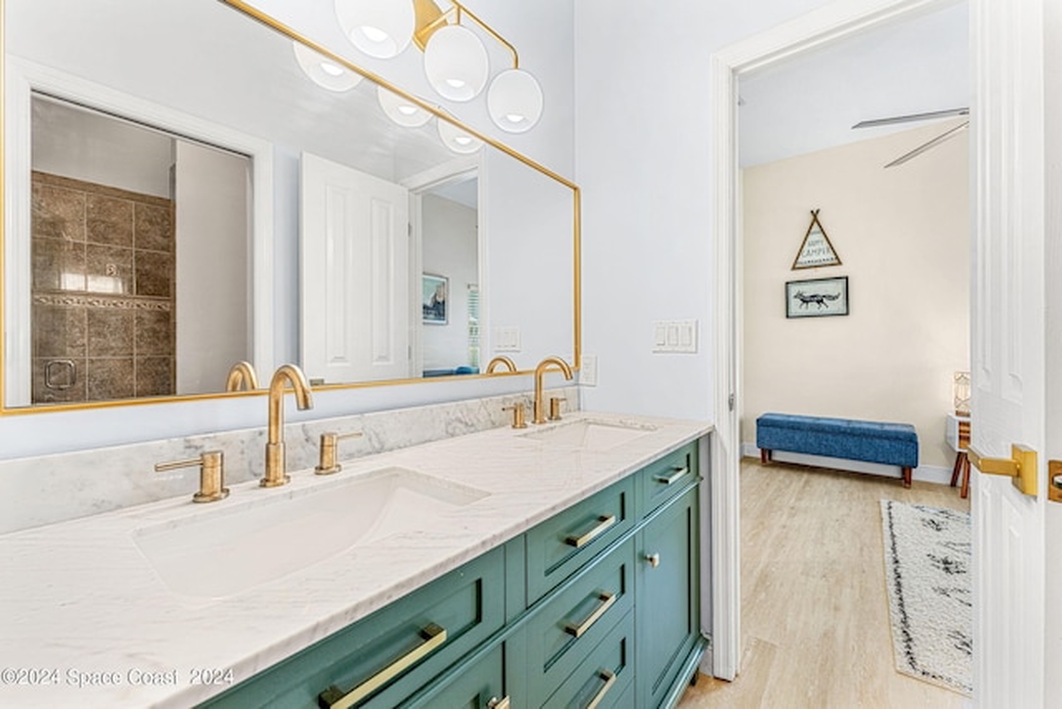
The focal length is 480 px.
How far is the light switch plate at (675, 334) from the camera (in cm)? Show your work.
Endpoints: (653, 336), (697, 336)
Real span ≈ 16.1 cm
Apparent span = 697 - 653 = 44 px
Distance from the camera = focal length * real span / apparent span = 480 * 16.1 / 44 = 175.6 cm
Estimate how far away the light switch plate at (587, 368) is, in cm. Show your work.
Endpoints: (588, 354), (587, 386)
Real span ≈ 13.4 cm
Apparent span = sqrt((588 - 587)^2 + (386 - 354)^2) = 32 px
Distance from the camera = focal length * real span / apparent span = 480 * 13.4 / 32 = 201.0 cm
